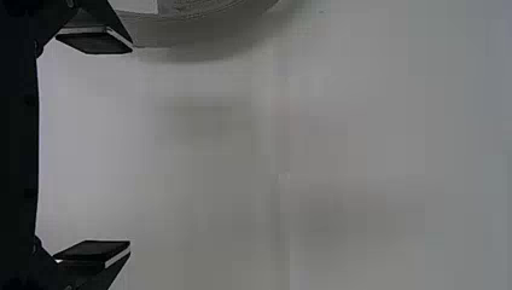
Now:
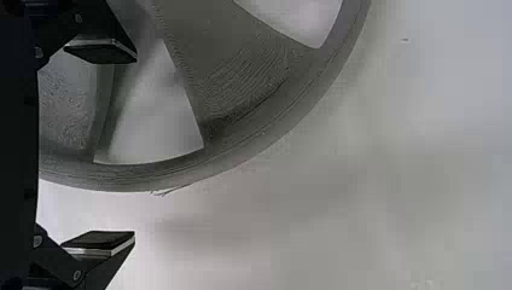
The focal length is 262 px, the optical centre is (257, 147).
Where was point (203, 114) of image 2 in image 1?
[164, 2]
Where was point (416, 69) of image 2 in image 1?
[322, 34]
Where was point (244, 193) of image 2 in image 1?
[177, 78]
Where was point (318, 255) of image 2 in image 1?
[219, 137]
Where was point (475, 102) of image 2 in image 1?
[351, 68]
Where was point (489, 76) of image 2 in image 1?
[363, 55]
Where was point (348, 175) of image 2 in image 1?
[256, 88]
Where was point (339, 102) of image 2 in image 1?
[266, 37]
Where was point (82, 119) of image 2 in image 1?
out of view
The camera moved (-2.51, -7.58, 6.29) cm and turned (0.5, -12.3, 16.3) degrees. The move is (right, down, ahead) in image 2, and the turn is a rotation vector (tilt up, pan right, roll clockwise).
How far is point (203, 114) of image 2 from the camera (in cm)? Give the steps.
Match in image 1: (164, 2)
Lens distortion: small
With the camera's turn undone = (164, 2) rotated by (-0.5, 12.3, -16.3) degrees = (190, 36)
Disparity in y = 36 - 114 = -78 px
Pixels from centre = 36 - 147 = -111 px
Depth = (focal length · move down - pixels from centre · move ahead) / disparity = (262 · (-7.58) - (-111) · 6.29) / (-78) = (-1985.96 - (-698.19)) / (-78) = -1287.77 / (-78) = 16.5 cm
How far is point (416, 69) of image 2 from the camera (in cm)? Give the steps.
Match in image 1: (322, 34)
Lens distortion: small
With the camera's turn undone = (322, 34) rotated by (-0.5, 12.3, -16.3) degrees = (347, 7)
Disparity in x = 347 - 416 = -69 px
Pixels from centre = 347 - 257 = 90 px
Depth = (focal length · move right - pixels from centre · move ahead) / disparity = (262 · (-2.51) - 90 · 6.29) / (-69) = (-657.62 - 566.1) / (-69) = -1223.72 / (-69) = 17.7 cm
